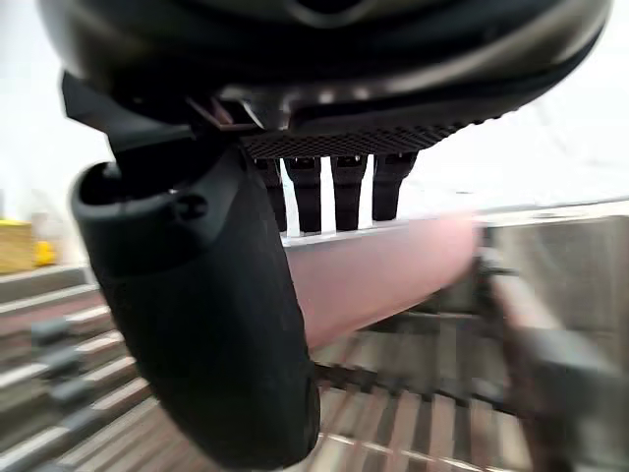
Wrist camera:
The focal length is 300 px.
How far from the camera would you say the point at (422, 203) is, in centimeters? Roughly 36.1 centimeters from the viewpoint.
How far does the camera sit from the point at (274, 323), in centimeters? 6.2 centimeters, roughly.
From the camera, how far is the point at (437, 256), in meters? It's roughly 0.148 meters from the lens.
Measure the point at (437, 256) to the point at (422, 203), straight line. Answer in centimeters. I'd say 22.8 centimeters.
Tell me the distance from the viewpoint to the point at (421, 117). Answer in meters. It's roughly 0.055 meters from the lens.
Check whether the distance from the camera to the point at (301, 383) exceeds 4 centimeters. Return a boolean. True
